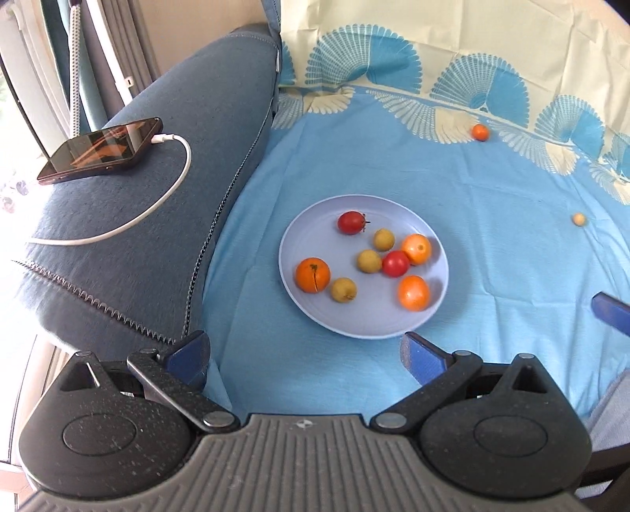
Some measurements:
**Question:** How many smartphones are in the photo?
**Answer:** Just one

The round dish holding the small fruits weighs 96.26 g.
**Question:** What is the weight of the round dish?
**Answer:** The round dish weighs 96.26 g.

**Question:** What's the range from the camera to the pale lavender plastic plate @ (362, 316)? Round it. Answer in a sentence.
**Answer:** I'd estimate 30 centimetres.

**Question:** How far does the cloth @ (491, 244) lie from the point of view of this shot? Round it. Tell me briefly.
**Answer:** Depth: 35 centimetres.

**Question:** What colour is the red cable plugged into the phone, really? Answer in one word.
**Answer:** White

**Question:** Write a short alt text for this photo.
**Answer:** Small fruits and tomatoes on a bed

**Question:** At what distance from the camera does pixel (198, 238) appear? Round it. Tell me briefly.
**Answer:** About 30 centimetres from the camera.

